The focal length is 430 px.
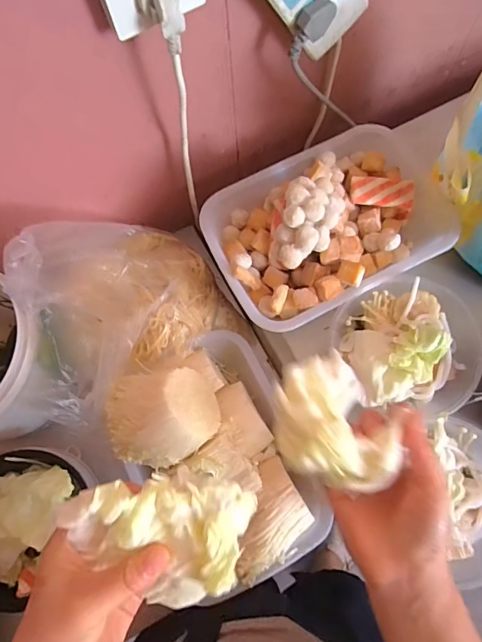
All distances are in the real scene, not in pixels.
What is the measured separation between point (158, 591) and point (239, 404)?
27.2 centimetres

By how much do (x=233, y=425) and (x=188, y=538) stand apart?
25.8 centimetres

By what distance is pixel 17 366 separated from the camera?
471 mm

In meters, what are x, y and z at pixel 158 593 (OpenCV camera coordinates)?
(-0.057, 0.188, 0.295)

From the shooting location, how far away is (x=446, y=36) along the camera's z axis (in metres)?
0.666

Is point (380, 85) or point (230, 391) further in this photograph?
point (380, 85)

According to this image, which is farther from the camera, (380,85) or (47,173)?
(380,85)

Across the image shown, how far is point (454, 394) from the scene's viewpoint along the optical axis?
0.476 metres

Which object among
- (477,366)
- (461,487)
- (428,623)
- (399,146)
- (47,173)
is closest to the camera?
(428,623)

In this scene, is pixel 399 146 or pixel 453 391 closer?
pixel 453 391

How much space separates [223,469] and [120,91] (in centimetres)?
44.3

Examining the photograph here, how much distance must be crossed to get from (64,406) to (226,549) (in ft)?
1.009

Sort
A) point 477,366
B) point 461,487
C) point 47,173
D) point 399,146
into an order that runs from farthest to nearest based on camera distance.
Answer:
point 399,146, point 47,173, point 477,366, point 461,487

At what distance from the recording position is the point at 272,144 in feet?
2.189

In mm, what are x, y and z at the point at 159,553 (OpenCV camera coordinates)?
(-53, 151, 278)

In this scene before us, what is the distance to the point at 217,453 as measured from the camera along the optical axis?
503mm

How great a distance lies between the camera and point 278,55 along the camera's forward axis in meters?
0.506

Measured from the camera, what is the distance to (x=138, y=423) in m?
0.473

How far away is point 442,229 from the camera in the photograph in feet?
1.883

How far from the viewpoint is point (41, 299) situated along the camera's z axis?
0.447 m

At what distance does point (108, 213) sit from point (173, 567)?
483 millimetres

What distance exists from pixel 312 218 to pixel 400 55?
0.377m

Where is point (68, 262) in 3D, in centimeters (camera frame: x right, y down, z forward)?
(-21.3, -7.2, 52.8)
